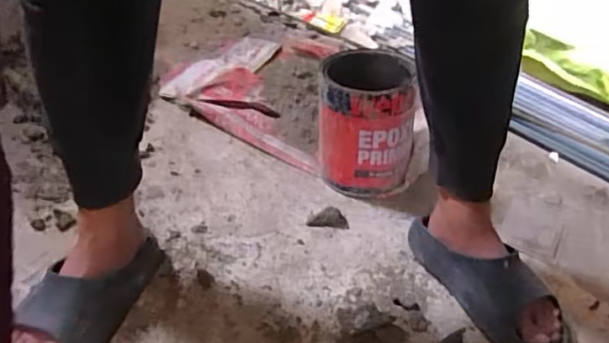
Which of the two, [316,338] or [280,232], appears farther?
[280,232]

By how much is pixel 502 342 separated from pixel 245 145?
0.567m

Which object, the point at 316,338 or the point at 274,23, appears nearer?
the point at 316,338

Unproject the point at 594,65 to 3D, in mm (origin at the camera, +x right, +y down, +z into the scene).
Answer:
(638, -234, 1232)

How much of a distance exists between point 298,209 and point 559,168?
20.64 inches

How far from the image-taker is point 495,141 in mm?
711

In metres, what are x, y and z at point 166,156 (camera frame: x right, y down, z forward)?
(-0.248, -0.026, 1.004)

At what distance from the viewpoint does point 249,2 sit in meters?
1.631

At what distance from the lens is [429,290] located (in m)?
0.809

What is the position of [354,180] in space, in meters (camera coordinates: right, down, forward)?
(0.084, 0.015, 0.939)

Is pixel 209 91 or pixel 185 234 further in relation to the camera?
pixel 209 91

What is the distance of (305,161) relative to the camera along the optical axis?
102.3 cm

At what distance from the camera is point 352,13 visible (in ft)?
4.949

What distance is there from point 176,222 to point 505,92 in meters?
0.518

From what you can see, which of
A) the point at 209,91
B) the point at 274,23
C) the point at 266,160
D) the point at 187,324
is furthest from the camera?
the point at 274,23

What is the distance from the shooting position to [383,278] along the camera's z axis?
81.0 cm

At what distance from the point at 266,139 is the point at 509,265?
514mm

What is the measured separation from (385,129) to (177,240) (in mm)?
365

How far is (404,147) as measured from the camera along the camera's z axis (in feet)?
3.042

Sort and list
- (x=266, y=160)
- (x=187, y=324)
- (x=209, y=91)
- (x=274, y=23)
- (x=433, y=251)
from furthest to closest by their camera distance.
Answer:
1. (x=274, y=23)
2. (x=209, y=91)
3. (x=266, y=160)
4. (x=433, y=251)
5. (x=187, y=324)

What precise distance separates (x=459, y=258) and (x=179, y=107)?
2.115 feet

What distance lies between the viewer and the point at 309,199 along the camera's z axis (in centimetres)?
95.3

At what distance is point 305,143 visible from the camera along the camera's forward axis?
3.450 ft
